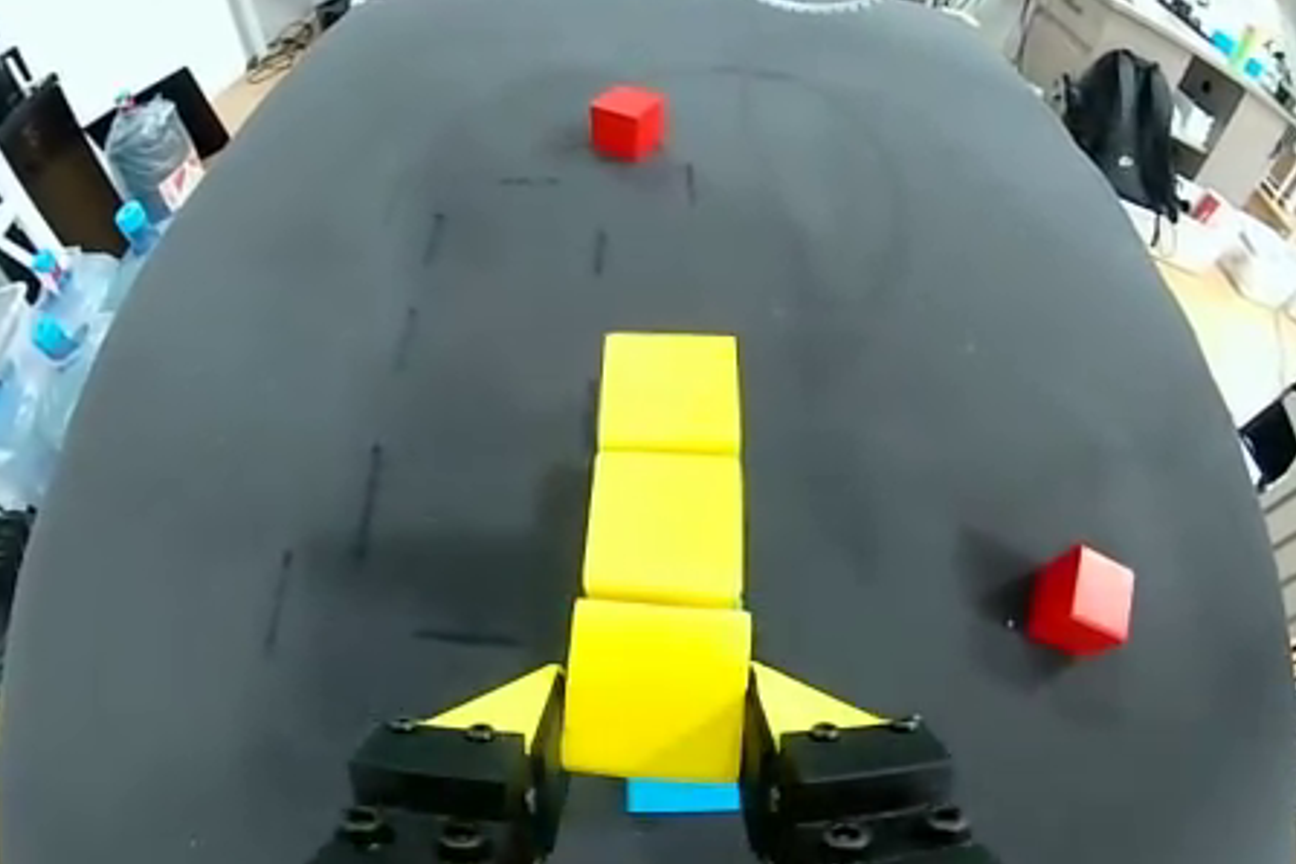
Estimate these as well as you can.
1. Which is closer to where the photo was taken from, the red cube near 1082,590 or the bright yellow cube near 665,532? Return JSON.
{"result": "bright yellow cube"}
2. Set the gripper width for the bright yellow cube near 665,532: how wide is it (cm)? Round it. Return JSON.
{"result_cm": 3}
